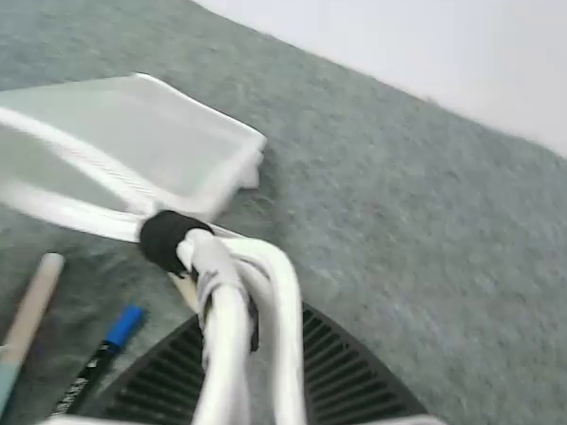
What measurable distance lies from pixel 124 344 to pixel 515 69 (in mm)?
422

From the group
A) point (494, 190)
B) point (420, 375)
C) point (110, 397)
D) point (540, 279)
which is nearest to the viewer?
point (110, 397)

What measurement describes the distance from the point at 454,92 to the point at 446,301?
0.251m

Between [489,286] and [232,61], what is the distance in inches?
12.98

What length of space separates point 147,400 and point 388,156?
35.7cm

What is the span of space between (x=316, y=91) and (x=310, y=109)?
0.032 meters

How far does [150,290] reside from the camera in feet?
0.928

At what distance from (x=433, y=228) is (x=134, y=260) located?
0.238m

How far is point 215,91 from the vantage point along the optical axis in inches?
16.54

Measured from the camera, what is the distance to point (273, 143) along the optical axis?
1.281ft

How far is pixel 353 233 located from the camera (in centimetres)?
33.9

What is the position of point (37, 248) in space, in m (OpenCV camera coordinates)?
(-0.163, 0.024, 0.291)

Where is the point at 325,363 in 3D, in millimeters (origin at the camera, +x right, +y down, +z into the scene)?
(10, 35, 99)

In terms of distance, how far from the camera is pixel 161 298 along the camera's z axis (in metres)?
0.281

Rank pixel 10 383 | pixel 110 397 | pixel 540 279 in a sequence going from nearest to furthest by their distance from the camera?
pixel 110 397 < pixel 10 383 < pixel 540 279

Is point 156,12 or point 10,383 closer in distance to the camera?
point 10,383

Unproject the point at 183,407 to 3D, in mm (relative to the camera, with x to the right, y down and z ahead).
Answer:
(-20, 39, 86)

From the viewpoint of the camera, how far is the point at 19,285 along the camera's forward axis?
27.3cm

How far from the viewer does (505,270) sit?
1.131 feet

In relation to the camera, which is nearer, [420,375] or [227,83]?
[420,375]

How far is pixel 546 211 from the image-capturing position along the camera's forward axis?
0.394m

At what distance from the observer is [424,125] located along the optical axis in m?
0.444

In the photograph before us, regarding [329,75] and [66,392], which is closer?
[66,392]
